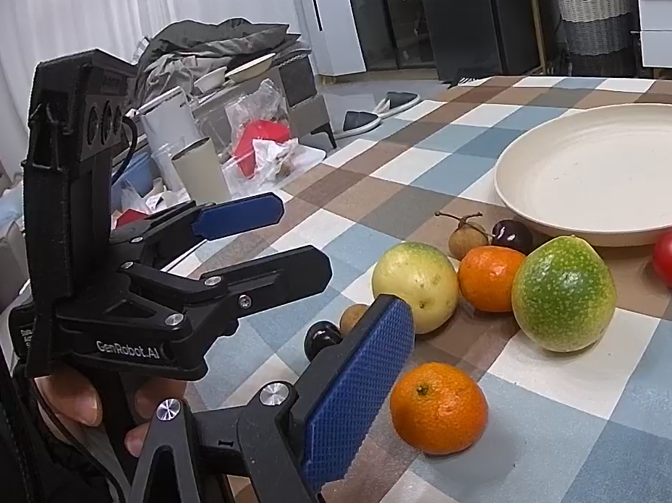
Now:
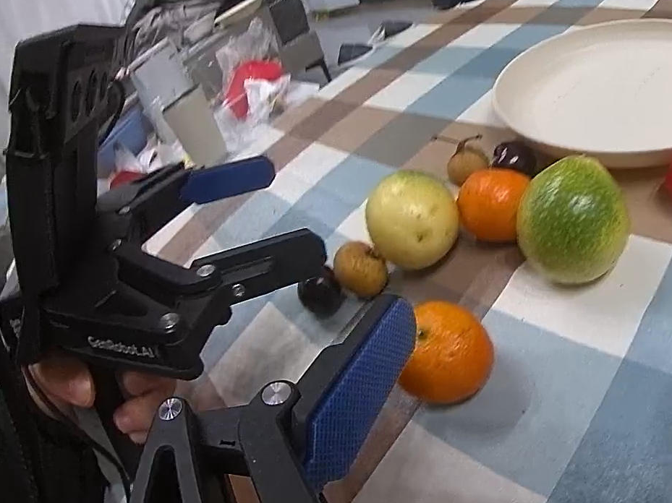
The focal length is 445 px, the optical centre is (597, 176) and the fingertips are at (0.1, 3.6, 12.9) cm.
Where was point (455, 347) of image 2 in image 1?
[452, 403]
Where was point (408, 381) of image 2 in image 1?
[405, 429]
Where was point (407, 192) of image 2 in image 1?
[412, 263]
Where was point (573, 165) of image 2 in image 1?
[565, 243]
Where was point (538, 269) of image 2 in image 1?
[531, 338]
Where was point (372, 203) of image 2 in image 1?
[379, 270]
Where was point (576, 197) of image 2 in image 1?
[567, 273]
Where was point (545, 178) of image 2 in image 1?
[539, 255]
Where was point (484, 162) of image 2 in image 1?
[483, 238]
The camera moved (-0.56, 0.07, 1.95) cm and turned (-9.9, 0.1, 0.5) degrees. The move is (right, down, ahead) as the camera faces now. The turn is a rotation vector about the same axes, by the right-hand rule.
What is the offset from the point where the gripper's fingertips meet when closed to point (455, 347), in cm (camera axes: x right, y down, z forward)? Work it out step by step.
Match in image 1: (452, 403)
Lens distortion: too large to triangulate
Estimated depth ≈ 15.7 cm
Right of the camera ≈ -5.5 cm
Down from the camera ≈ 6.6 cm
Offset = (right, down, depth) - fingertips = (-5.5, 6.6, 15.7) - (0.1, 3.6, 12.9) = (-5.6, 3.0, 2.8) cm
Between the fingers? no
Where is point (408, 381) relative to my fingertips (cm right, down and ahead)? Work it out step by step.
Match in image 1: (405, 429)
Lens distortion: too large to triangulate
Estimated depth ≈ 15.4 cm
Right of the camera ≈ -7.6 cm
Down from the camera ≈ 8.3 cm
Offset = (right, down, depth) - fingertips = (-7.6, 8.3, 15.4) - (0.1, 3.6, 12.9) = (-7.7, 4.7, 2.5) cm
Between the fingers? no
